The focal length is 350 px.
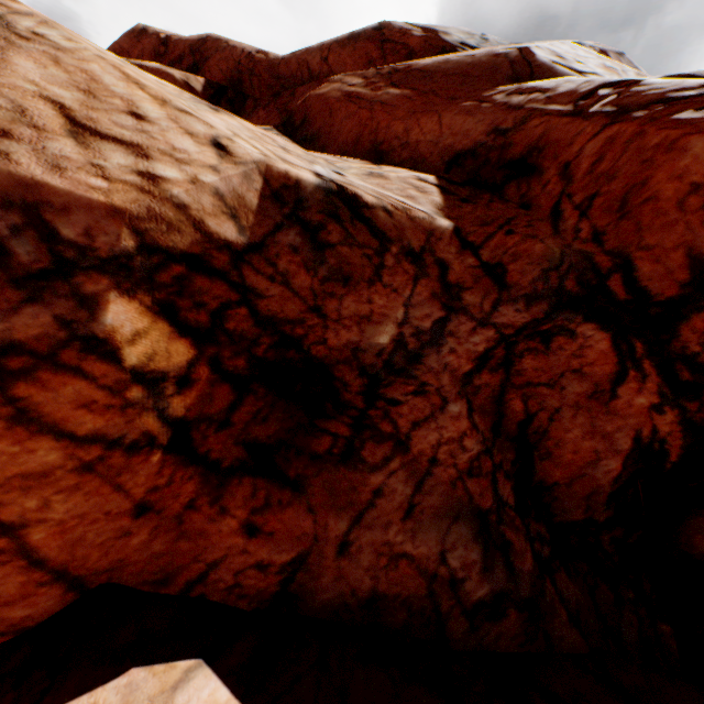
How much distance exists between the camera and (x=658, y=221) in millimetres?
4980

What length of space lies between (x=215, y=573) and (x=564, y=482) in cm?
505

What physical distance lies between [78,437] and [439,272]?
481 cm

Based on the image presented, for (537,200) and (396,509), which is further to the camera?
(537,200)

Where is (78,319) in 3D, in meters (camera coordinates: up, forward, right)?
(0.27, 2.95, -2.29)

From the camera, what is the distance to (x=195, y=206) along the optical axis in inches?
146

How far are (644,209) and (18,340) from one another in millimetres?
7515

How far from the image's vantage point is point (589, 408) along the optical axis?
5.43 metres

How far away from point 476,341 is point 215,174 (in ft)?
13.4

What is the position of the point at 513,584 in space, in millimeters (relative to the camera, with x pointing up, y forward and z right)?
(-2997, 4535, 2076)

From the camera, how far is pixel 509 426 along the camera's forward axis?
17.2ft

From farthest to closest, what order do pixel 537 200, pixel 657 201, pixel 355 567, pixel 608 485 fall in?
pixel 537 200 > pixel 608 485 > pixel 657 201 > pixel 355 567

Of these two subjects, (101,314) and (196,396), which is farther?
(196,396)

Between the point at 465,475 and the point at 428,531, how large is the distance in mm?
876

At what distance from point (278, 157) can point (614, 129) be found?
17.1ft

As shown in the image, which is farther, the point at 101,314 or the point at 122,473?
the point at 122,473

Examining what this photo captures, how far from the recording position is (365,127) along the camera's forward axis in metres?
9.39

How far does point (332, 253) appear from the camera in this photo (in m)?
4.79

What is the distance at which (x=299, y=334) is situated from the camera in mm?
4438

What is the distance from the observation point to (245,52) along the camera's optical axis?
14375 millimetres

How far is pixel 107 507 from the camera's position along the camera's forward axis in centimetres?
333

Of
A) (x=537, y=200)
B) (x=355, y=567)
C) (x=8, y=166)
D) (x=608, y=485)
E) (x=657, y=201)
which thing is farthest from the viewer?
(x=537, y=200)

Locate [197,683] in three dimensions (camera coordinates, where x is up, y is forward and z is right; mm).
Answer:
(-2913, 3092, -1357)
